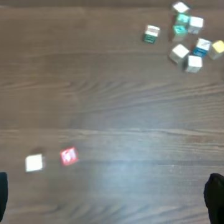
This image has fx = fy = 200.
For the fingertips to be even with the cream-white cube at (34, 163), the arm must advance 252 mm.
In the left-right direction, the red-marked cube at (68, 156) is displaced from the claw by 62 mm to the left.
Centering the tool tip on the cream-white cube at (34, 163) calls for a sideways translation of 131 mm to the left.
